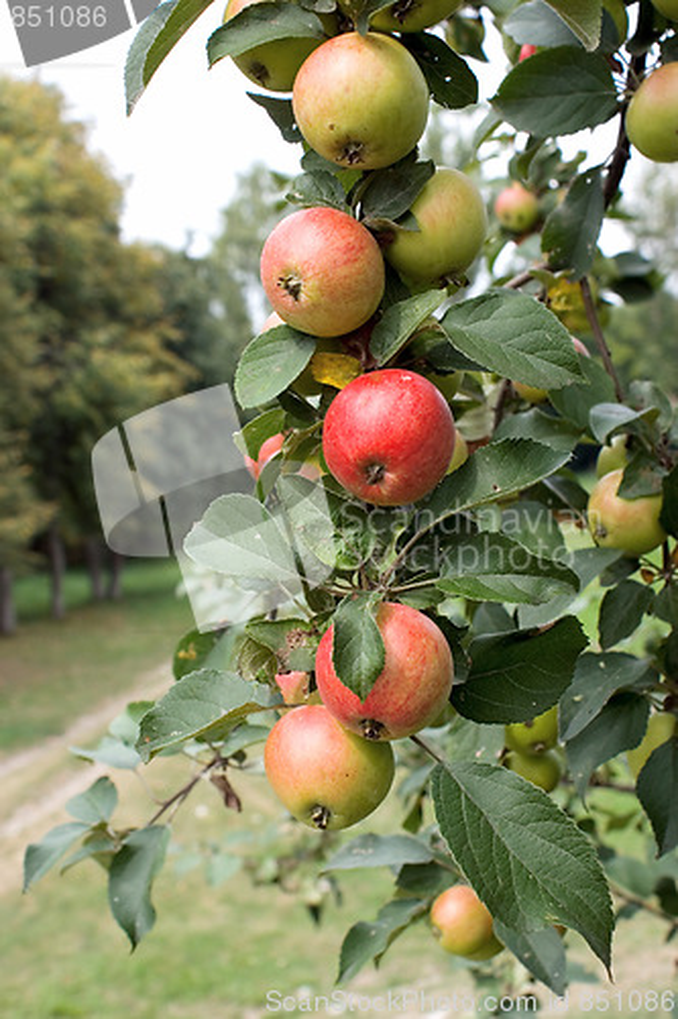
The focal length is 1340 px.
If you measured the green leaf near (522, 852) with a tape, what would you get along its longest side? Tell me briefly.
It's about 125 mm long.
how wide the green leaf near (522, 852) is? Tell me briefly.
Around 57 mm across.
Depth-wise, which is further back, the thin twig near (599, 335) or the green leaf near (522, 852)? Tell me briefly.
The thin twig is the farther one.
